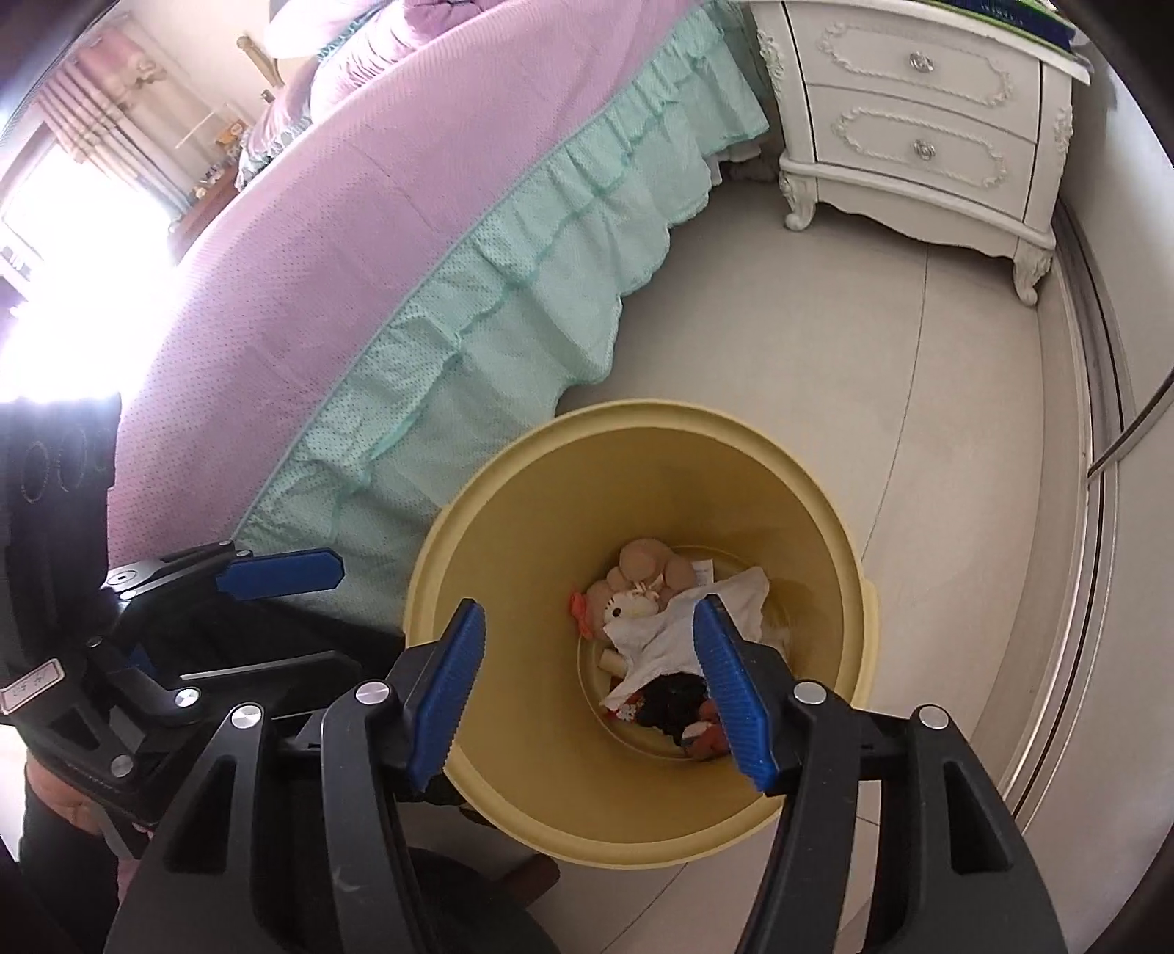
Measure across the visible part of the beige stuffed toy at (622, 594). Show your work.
Physical span ≈ 12.8 cm
Endpoints: (579, 628), (675, 553)
Apparent span = sqrt((675 - 579)^2 + (628 - 553)^2) = 122 px
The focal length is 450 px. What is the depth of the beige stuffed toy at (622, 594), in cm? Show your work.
Distance from the camera = focal length * physical span / apparent span = 450 * 12.8 / 122 = 47.2 cm
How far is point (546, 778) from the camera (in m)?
0.279
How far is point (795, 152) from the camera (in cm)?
50.5
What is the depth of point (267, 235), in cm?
21.6
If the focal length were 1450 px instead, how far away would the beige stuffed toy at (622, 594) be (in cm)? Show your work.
Distance from the camera = focal length * physical span / apparent span = 1450 * 12.8 / 122 = 152.1 cm
